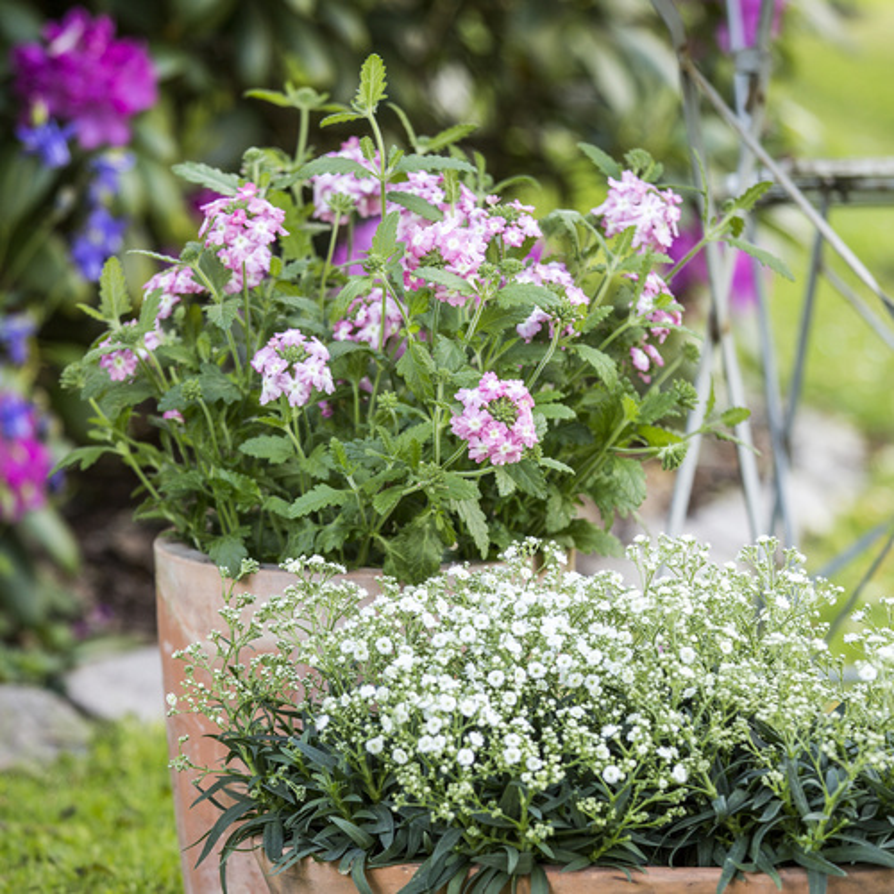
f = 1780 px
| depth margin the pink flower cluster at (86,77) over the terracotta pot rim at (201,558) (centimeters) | 69.9 |
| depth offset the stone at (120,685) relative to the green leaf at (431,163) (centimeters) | 74.0 |
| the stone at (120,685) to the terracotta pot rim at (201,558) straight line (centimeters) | 72.5 |
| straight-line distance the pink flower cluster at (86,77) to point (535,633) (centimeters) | 101.9 |
